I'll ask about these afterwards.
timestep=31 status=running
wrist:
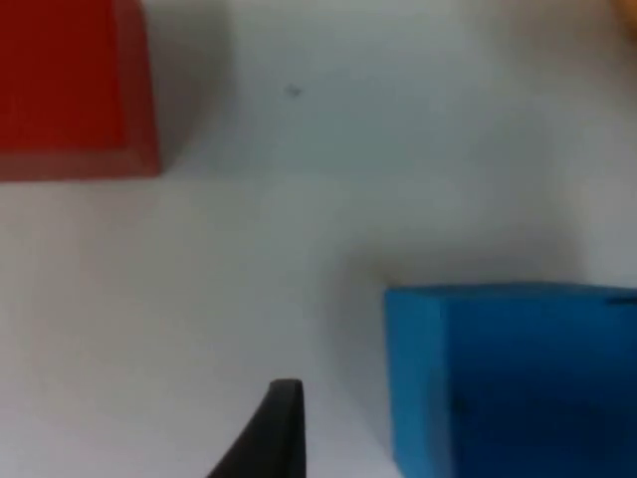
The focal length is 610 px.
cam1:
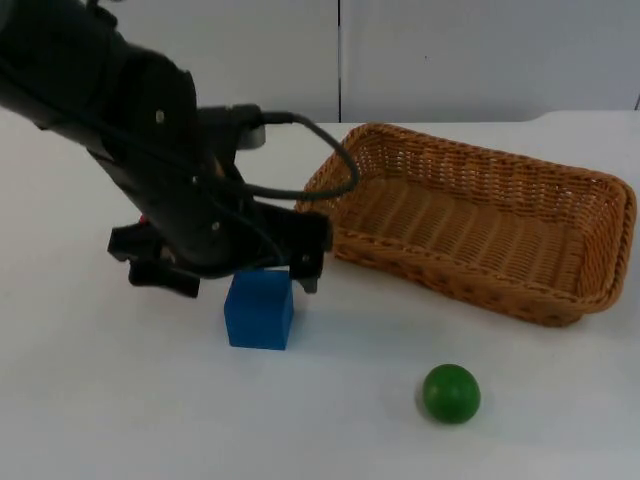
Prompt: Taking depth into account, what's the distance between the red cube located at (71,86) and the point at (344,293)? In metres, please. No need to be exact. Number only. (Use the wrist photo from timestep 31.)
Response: 0.08

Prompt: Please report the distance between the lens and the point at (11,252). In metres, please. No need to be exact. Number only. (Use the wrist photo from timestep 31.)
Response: 0.15

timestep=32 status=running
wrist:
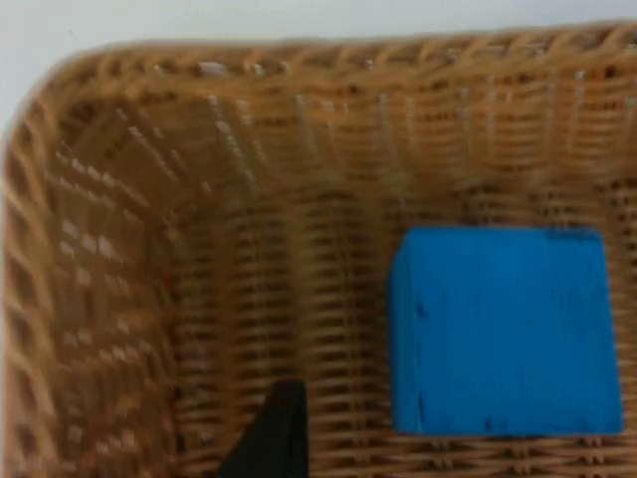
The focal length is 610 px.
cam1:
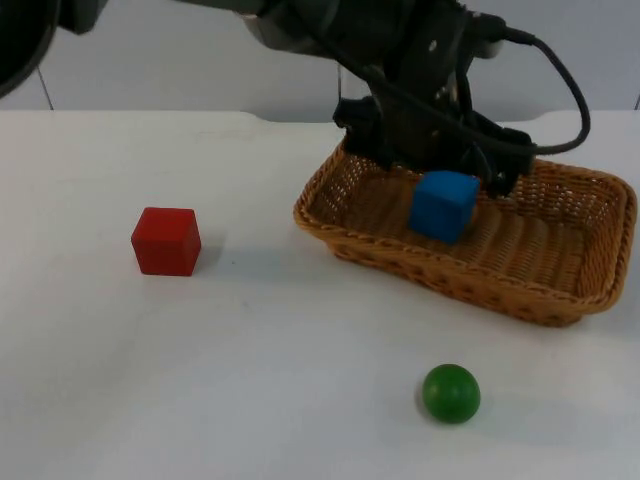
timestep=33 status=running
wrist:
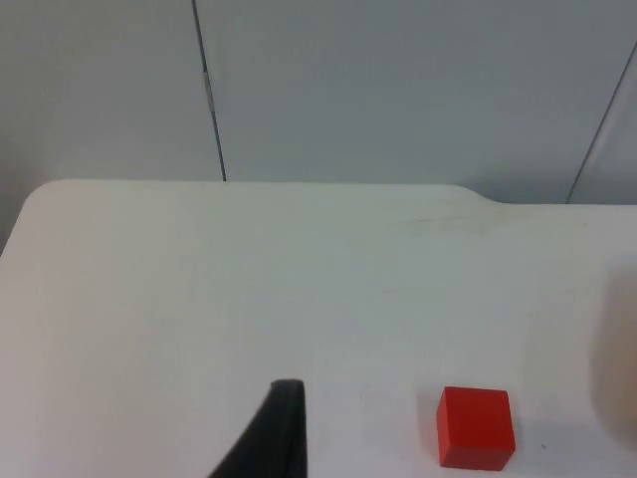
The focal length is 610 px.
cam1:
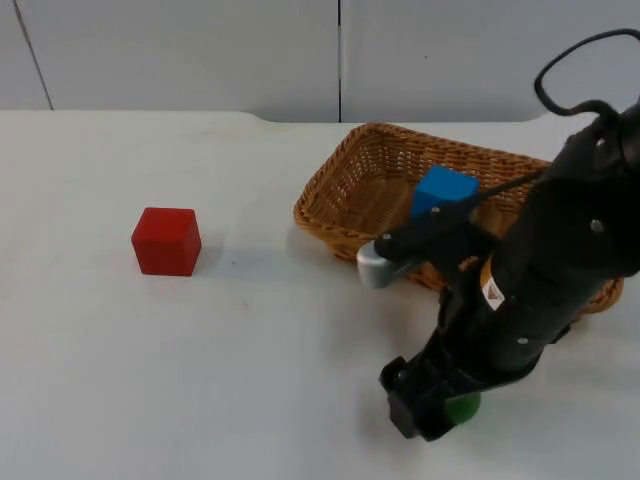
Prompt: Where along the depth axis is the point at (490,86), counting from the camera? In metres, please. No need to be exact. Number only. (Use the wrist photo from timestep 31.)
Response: 0.17

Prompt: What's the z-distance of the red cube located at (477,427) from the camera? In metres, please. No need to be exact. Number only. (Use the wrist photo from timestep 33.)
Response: 0.47

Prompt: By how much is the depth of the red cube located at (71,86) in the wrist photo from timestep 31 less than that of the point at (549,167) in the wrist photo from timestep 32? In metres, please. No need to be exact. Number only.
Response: 0.11

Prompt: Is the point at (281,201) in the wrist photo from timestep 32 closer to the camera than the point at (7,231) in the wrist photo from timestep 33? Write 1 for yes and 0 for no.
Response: 1

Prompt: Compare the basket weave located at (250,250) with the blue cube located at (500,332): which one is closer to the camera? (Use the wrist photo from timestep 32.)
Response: blue cube

